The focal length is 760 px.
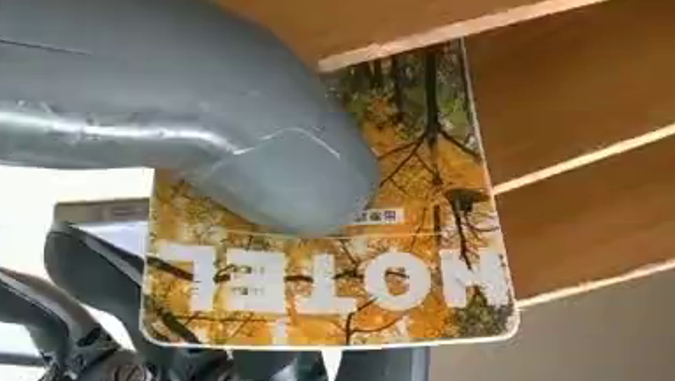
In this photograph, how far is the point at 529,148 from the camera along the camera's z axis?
0.405 feet

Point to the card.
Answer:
(350, 283)

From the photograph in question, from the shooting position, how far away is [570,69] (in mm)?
127

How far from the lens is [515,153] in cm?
12.4

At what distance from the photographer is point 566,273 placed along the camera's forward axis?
0.452 ft

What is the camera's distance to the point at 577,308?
239 millimetres
